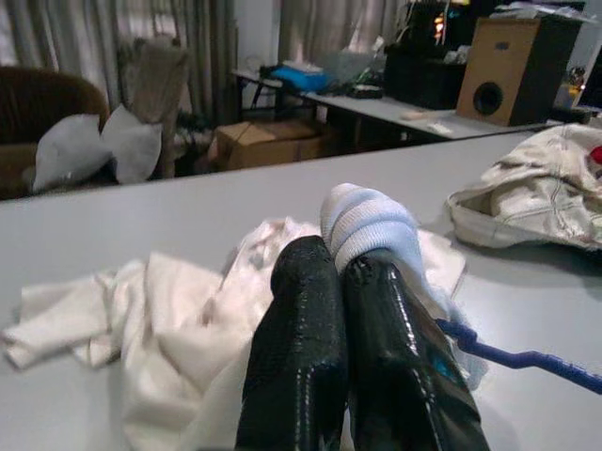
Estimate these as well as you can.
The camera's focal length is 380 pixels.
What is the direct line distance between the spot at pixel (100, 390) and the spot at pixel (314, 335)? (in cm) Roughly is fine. Approximately 30 centimetres
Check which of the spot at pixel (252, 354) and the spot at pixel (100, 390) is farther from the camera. The spot at pixel (100, 390)
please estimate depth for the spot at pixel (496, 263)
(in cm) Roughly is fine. Approximately 51 centimetres
